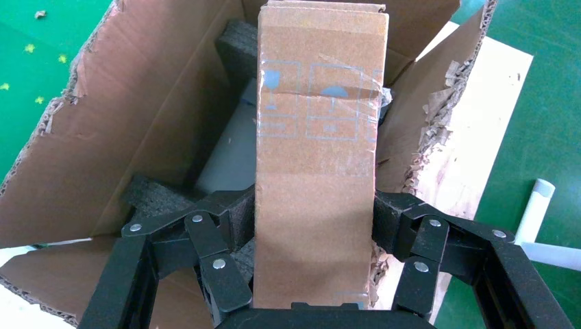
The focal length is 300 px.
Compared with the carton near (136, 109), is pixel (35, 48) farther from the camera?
yes
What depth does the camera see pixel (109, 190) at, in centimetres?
34.9 cm
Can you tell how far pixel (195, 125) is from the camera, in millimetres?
464 mm
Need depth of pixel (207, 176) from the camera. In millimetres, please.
479 mm
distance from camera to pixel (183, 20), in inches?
13.3 in
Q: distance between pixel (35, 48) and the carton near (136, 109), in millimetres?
305 mm
